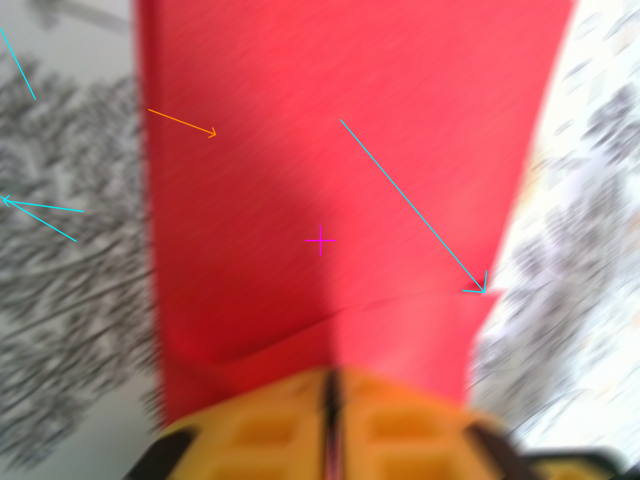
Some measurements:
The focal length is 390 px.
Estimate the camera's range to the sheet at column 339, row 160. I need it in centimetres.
7.6 centimeters

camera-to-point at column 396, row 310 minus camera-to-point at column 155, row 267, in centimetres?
3.9 centimeters

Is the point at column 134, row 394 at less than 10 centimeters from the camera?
Yes

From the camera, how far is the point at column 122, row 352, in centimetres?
6.3 centimeters

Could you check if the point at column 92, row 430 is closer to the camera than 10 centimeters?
Yes

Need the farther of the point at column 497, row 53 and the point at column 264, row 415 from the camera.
The point at column 497, row 53

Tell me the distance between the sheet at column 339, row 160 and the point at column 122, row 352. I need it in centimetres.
5.1 centimeters

